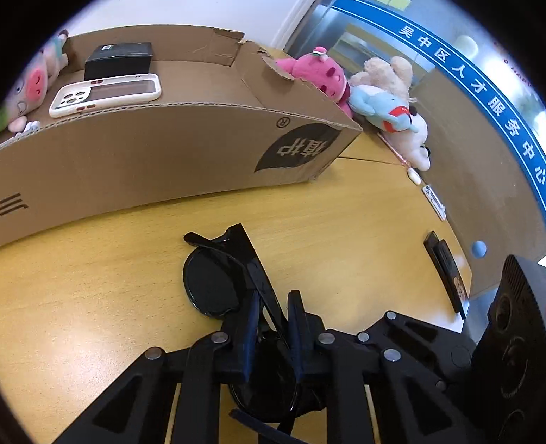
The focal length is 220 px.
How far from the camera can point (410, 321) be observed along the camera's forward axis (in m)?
0.114

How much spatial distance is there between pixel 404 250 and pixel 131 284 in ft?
1.075

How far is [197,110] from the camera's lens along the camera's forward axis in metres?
0.093

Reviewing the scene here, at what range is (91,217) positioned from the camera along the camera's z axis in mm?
117

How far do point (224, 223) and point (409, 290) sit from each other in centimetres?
24.3

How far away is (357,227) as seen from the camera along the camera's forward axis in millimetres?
246

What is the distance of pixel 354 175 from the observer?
1.042ft

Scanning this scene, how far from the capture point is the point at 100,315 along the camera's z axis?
0.296 feet

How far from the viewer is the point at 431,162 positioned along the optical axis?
53.6 centimetres

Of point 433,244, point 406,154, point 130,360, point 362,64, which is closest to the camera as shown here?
point 130,360

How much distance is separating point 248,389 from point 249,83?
39.9 cm

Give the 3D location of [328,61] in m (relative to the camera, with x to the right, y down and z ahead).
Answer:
(0.117, -0.347, 0.362)

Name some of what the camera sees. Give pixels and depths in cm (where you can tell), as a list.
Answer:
- long cardboard box (165, 149): 10.6 cm
- phone (106, 93)
- blue plush (381, 107): 40.6 cm
- beige plush (387, 70): 41.2 cm
- yellow wooden table (77, 304)
- black box (118, 59)

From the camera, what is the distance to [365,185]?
31.6 centimetres

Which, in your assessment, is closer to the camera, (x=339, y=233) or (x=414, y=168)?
(x=339, y=233)

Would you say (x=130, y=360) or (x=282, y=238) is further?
(x=282, y=238)

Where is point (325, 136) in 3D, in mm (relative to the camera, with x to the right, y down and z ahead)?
(42, -70, 163)

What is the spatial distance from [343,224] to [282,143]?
12.5 centimetres
